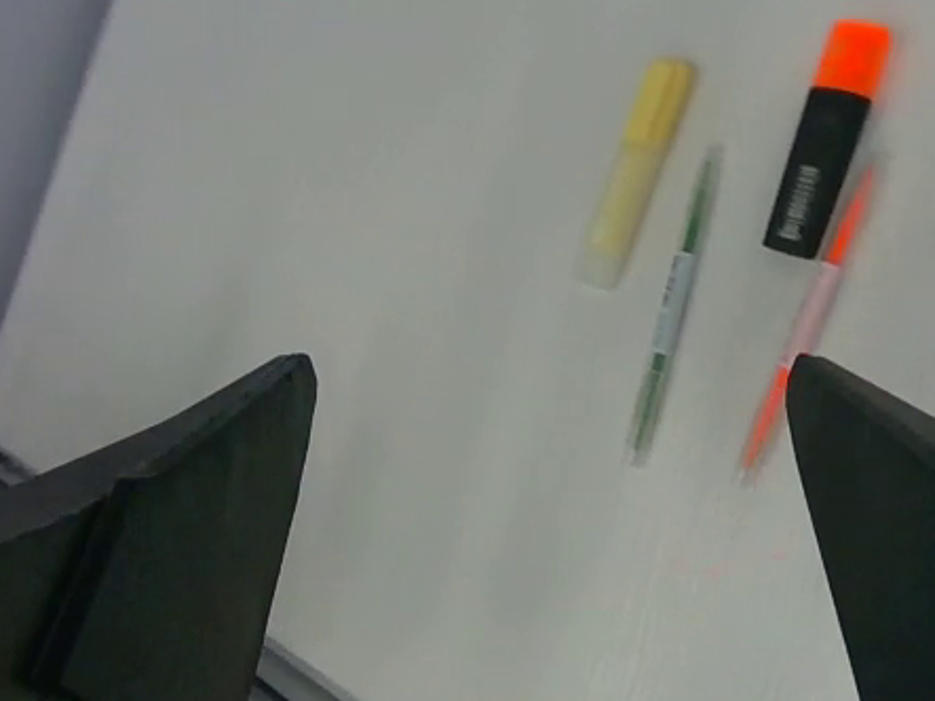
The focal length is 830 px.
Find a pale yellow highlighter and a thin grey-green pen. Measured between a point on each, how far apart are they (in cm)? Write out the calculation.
Pale yellow highlighter: at (636, 172), depth ≈ 40.3 cm
Thin grey-green pen: at (668, 302), depth ≈ 38.5 cm
Difference across the image ≈ 6.4 cm
Depth difference = 40.3 - 38.5 = 1.8 cm
Straight-line distance = √(difference across the image² + depth difference²) = √(6.4² + 1.8²) = 6.6 cm
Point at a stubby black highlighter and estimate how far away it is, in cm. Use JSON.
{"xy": [815, 182], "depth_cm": 35.3}
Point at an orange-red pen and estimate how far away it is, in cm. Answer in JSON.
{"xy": [817, 300], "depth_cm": 35.5}
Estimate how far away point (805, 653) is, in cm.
32.9
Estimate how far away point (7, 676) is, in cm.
6.6
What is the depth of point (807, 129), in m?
0.358
